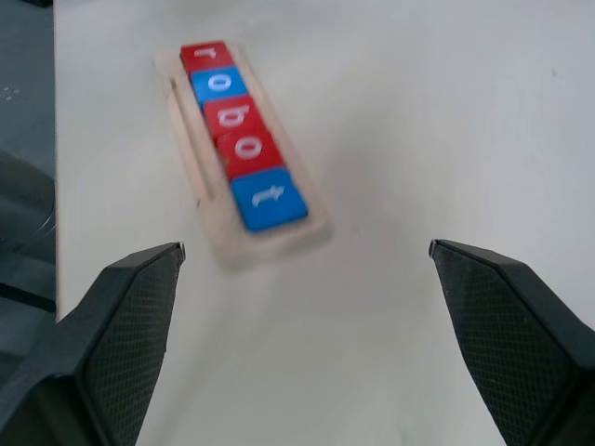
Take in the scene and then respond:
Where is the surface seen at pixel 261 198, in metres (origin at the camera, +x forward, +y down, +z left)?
(0.193, -0.013, 0.016)

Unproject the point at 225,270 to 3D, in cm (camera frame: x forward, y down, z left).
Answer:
(18.2, 2.3, 3.2)

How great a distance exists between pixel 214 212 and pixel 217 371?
0.08 metres

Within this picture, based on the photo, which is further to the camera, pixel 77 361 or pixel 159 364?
pixel 159 364

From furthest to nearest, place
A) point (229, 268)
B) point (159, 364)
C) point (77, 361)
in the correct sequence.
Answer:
point (229, 268), point (159, 364), point (77, 361)

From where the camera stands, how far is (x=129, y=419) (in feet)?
0.22

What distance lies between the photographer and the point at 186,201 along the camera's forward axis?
201 mm

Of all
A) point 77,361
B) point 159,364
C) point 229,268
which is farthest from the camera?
point 229,268

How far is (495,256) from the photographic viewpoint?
0.269ft

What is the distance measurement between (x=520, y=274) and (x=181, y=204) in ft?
0.55

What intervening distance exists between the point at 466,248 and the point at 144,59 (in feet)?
0.88

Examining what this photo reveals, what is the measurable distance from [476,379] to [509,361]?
0.047 ft

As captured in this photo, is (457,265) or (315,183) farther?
(315,183)

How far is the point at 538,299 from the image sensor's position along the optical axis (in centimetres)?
6.7

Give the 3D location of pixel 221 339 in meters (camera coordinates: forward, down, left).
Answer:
(0.164, 0.052, 0.031)

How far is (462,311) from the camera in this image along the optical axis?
0.289 ft

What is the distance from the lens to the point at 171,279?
0.10 metres

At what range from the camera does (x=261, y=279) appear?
0.591ft

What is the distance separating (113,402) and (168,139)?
0.620 ft

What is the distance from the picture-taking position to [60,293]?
0.575 ft

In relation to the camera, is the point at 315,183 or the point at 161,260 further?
the point at 315,183

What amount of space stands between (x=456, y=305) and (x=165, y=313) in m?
0.07

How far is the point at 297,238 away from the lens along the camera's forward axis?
7.57 inches
